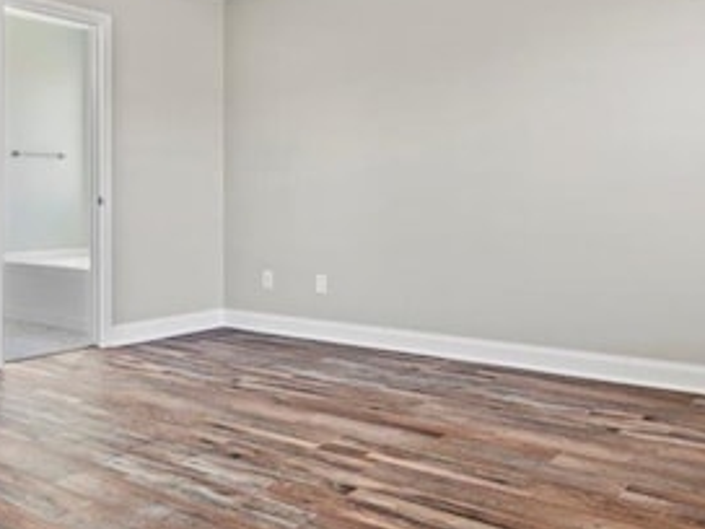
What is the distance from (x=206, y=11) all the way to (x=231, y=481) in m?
3.89

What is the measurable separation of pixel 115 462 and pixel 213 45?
12.1 feet

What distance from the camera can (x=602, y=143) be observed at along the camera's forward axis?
435 centimetres

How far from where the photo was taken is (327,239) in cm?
529

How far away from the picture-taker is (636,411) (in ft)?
12.5

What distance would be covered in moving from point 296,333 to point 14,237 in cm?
296

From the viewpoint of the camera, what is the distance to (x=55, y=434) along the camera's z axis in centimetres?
299

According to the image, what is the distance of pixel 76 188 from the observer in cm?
693

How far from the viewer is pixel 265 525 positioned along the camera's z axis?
230 cm

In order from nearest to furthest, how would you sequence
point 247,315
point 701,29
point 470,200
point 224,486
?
point 224,486 < point 701,29 < point 470,200 < point 247,315

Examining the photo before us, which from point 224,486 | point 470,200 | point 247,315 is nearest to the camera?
point 224,486

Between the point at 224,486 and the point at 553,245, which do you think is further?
the point at 553,245

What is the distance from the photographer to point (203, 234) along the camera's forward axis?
5.55 m

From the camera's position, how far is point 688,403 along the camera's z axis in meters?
3.99

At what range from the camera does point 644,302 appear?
4299 mm

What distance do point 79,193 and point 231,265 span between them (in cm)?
219

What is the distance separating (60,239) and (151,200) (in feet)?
7.27

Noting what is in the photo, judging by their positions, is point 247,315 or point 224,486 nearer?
point 224,486

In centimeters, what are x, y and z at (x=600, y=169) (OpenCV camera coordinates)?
(127, -52, 437)

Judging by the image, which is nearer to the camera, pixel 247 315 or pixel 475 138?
pixel 475 138

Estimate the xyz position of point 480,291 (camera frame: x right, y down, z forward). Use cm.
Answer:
(70, 14, 476)

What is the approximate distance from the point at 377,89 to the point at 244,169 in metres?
1.20

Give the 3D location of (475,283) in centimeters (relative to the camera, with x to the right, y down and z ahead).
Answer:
(68, 9, 477)
